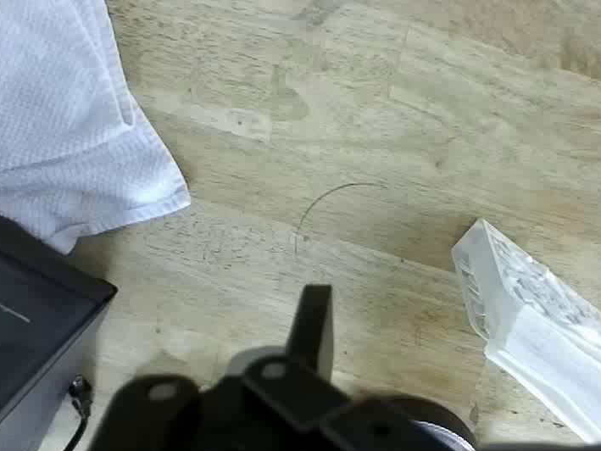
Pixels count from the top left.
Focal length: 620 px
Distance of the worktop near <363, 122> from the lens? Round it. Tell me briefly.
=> The distance between the lens and the worktop near <363, 122> is 51 centimeters.
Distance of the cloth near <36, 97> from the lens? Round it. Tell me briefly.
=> The distance between the lens and the cloth near <36, 97> is 52 centimeters.
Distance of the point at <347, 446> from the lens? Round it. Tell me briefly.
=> The distance between the lens and the point at <347, 446> is 9 centimeters.
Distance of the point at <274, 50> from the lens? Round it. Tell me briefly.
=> The distance between the lens and the point at <274, 50> is 50 centimeters.
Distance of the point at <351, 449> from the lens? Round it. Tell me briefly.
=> The distance between the lens and the point at <351, 449> is 9 centimeters.
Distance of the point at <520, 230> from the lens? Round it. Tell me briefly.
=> The distance between the lens and the point at <520, 230> is 52 centimeters.
